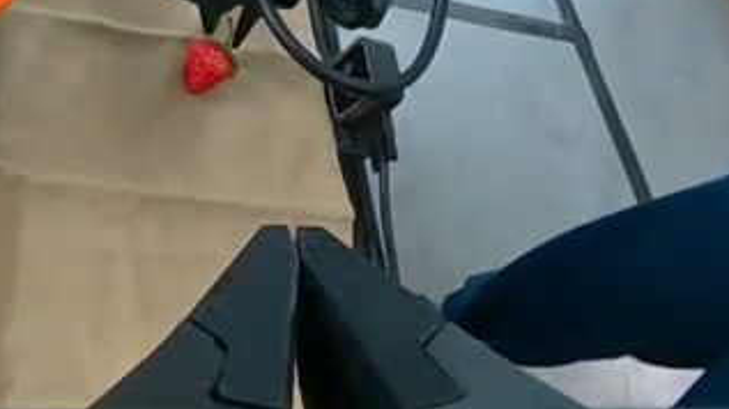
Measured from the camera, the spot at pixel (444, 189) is 1791 millimeters away.
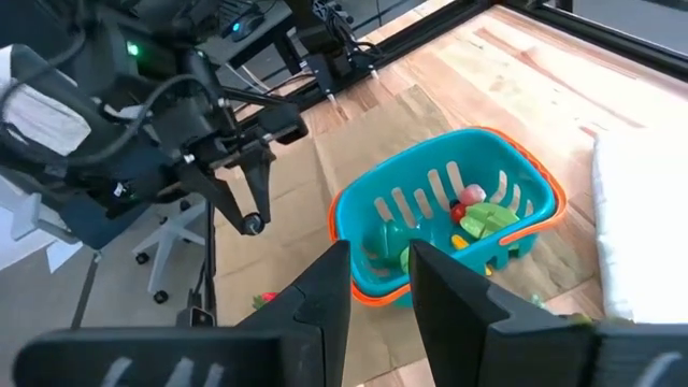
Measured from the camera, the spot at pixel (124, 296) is 1974 millimeters away.
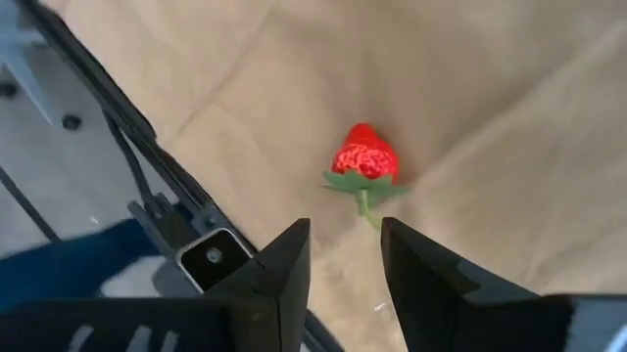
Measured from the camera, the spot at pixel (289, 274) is 68 millimeters away.
